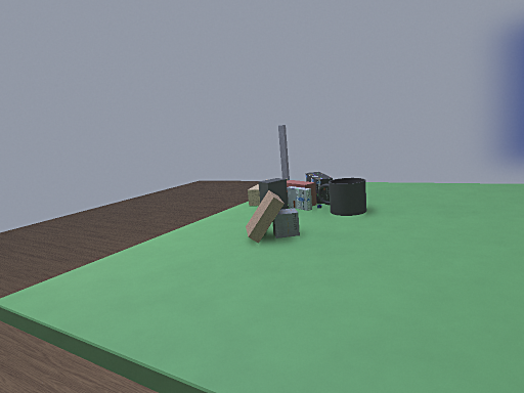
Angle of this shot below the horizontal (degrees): 11
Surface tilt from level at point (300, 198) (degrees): 90
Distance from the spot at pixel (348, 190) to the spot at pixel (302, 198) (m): 0.147
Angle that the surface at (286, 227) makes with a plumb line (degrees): 0
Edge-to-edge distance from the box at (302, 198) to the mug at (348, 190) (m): 0.018
